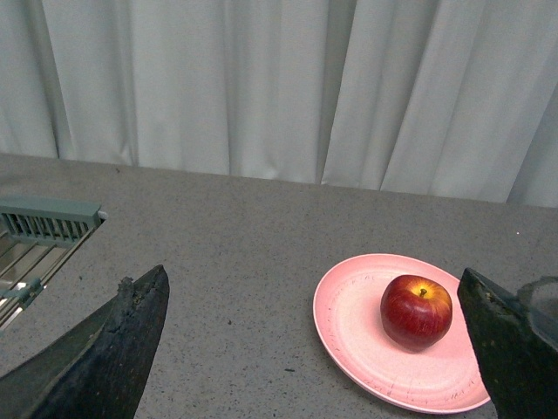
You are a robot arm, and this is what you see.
Along the approach vector, what's the offset from the TCP to the apple at (x=415, y=311)? Roughly is fine. Say it as you would aloud. Answer: One hundred ninety-three millimetres.
distance gripper fingertips→the plate at (x=357, y=332)? Roughly is fine. Say it as you would aloud. Answer: Three hundred fifty-eight millimetres.
what's the side-to-side gap from the fingers to the apple at (x=415, y=311)
Roughly is fine. Say it as you would aloud. Answer: One hundred thirty-eight millimetres right.
Which vertical way does the arm shift, in its camera's picture, to aim straight at the apple at (x=415, y=311)? Answer: Down.
